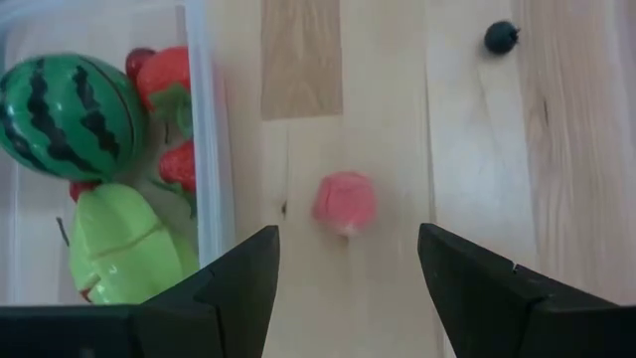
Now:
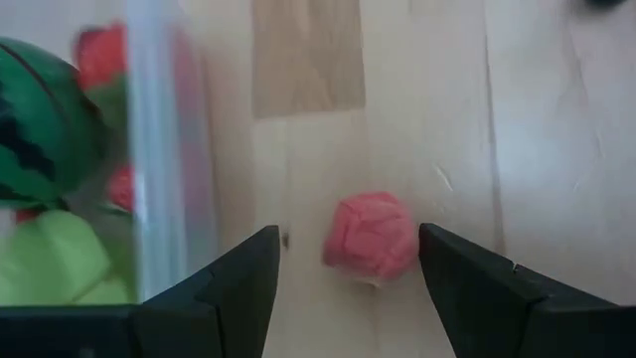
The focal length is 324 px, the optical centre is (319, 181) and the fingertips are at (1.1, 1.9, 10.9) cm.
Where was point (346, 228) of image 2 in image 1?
[328, 195]
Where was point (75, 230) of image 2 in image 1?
[130, 196]
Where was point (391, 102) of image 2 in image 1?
[361, 111]
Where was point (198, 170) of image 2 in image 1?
[221, 155]
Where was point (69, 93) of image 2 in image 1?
[131, 98]
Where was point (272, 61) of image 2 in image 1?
[276, 77]
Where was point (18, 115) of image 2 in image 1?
[103, 111]
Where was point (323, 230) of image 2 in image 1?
[311, 196]
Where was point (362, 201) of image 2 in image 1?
[339, 176]
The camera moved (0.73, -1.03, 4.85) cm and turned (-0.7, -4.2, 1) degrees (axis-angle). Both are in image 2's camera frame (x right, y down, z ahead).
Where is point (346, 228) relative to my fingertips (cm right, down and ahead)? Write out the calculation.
In image 1: (328, 195)
Lens distortion: small
With the camera's turn undone = (328, 195) rotated by (0.7, 4.2, -1) degrees = (352, 191)
Shift in y = 191 - 228 = -37 px
Pixels from centre = 191 - 181 = 10 px
Depth = (focal length * move down - pixels from centre * move ahead) / shift = (324 * (-1.03) - 10 * 4.85) / (-37) = (-333.72 - 48.5) / (-37) = -382.22 / (-37) = 10.3 cm
Right of the camera = (x - centre x) * depth / focal length = (346 - 319) * 10.3 / 324 = 0.9 cm
Down from the camera = (y - centre y) * depth / focal length = (228 - 181) * 10.3 / 324 = 1.5 cm
From the fingertips = (right, down, depth) - fingertips = (0.9, 1.5, 10.3) - (1.1, 1.9, 10.9) = (-0.2, -0.4, -0.6) cm
Would closing now pinch that exact spot? yes
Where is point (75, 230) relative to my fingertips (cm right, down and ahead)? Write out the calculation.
In image 1: (130, 196)
Lens distortion: small
With the camera's turn undone = (130, 196) rotated by (0.7, 4.2, -1) degrees = (161, 194)
Shift in x = 161 - 75 = 86 px
Pixels from centre = 161 - 319 = -158 px
Depth = (focal length * move right - pixels from centre * move ahead) / shift = (324 * 0.73 - (-158) * 4.85) / 86 = (236.52 - (-766.3)) / 86 = 1002.82 / 86 = 11.7 cm
Right of the camera ≈ -9.0 cm
Down from the camera ≈ 1.8 cm
From the fingertips = (right, down, depth) - fingertips = (-9.0, 1.8, 11.7) - (1.1, 1.9, 10.9) = (-10.1, -0.1, 0.8) cm
Would closing now pinch that exact spot? no
